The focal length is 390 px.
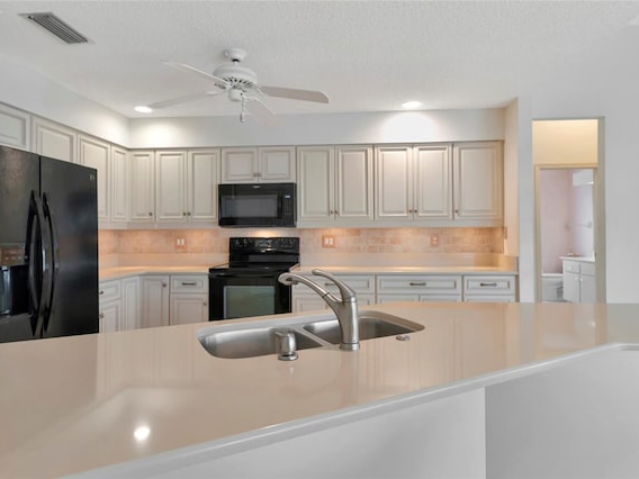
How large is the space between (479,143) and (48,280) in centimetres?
358

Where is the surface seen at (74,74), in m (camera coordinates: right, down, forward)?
(-1.77, -1.20, 2.90)

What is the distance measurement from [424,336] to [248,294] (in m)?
2.45

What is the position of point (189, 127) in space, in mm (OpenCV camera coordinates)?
(-1288, -1113, 3944)

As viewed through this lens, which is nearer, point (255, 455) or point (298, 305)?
point (255, 455)

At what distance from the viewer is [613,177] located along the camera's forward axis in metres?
3.34

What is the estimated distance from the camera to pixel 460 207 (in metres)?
3.69

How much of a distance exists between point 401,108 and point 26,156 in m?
2.87

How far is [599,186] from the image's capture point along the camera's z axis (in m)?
3.44

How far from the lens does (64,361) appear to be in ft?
3.50

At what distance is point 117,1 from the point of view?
6.54 feet

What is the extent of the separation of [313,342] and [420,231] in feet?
9.33

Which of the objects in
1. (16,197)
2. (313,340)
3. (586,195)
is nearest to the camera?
(313,340)

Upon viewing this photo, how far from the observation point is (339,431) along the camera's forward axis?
3.13 feet

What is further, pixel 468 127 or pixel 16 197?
pixel 468 127

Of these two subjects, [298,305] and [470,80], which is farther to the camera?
[298,305]

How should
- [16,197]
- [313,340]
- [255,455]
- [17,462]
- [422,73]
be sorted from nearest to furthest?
1. [17,462]
2. [255,455]
3. [313,340]
4. [16,197]
5. [422,73]

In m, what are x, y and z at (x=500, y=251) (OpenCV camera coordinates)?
(1.77, 0.12, 3.79)

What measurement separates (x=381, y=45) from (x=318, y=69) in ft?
1.73

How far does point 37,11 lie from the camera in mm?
2097

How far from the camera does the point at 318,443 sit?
0.93 metres

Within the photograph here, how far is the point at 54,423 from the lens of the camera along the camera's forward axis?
0.72 meters

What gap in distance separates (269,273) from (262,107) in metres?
1.51
